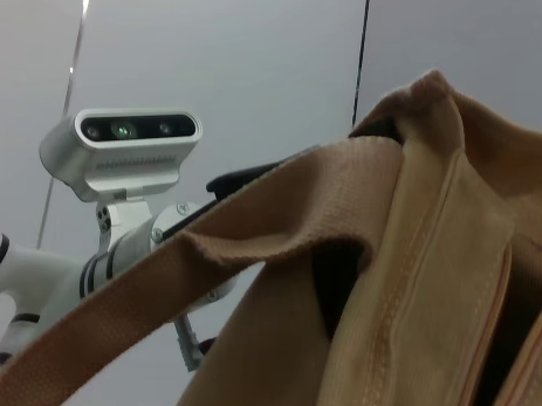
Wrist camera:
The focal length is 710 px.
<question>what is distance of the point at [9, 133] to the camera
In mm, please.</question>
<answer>857 mm</answer>
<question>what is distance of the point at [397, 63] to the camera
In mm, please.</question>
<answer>922 mm</answer>
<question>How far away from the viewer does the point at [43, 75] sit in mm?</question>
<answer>875 mm</answer>
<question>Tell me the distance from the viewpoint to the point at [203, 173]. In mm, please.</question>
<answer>902 mm</answer>
